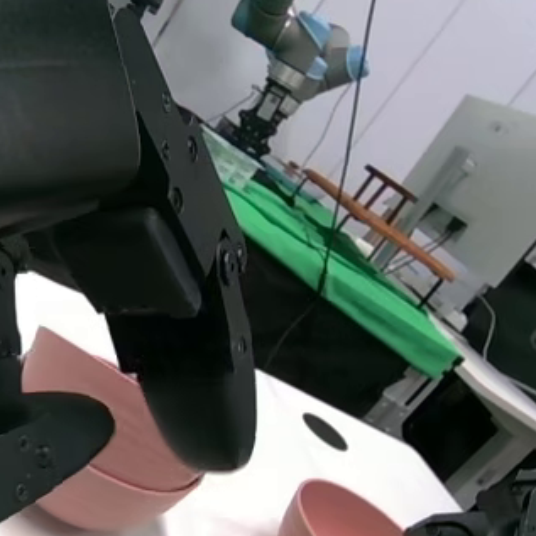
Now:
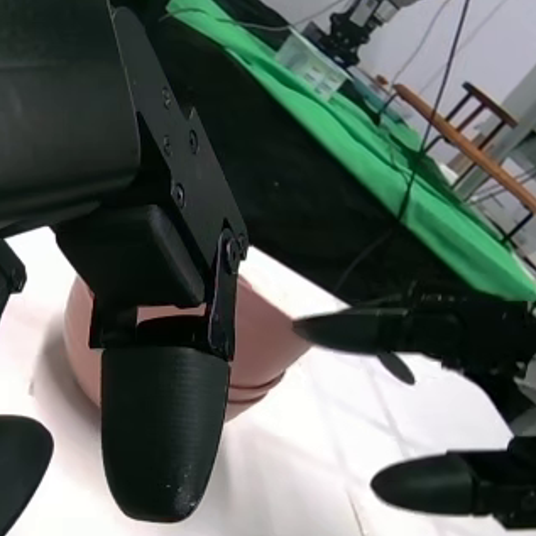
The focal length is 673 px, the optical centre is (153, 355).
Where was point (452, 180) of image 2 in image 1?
[368, 252]
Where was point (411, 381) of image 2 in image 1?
[344, 447]
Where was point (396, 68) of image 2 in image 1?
[303, 157]
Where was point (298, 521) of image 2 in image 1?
out of view
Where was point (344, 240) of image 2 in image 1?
[270, 317]
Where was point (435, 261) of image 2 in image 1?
[358, 330]
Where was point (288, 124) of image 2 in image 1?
hidden
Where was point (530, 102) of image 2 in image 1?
[427, 179]
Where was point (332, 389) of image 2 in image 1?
[266, 464]
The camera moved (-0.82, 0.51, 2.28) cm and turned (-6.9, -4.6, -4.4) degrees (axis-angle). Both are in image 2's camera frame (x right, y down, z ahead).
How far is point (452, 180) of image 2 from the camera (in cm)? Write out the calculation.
Same point in image 1: (368, 252)
Lens distortion: small
With the camera's turn undone = (368, 252) rotated by (6.9, 4.6, 4.4) degrees = (447, 183)
Disparity in x = 447 − 452 = -5 px, too small to triangulate
Estimated depth ≈ 153.4 cm
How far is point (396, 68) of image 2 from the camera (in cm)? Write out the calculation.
Same point in image 1: (303, 157)
Lens distortion: small
With the camera's turn undone = (303, 157) rotated by (6.9, 4.6, 4.4) degrees = (388, 75)
Disparity in x = 388 − 396 = -8 px, too small to triangulate
Estimated depth ≈ 196.3 cm
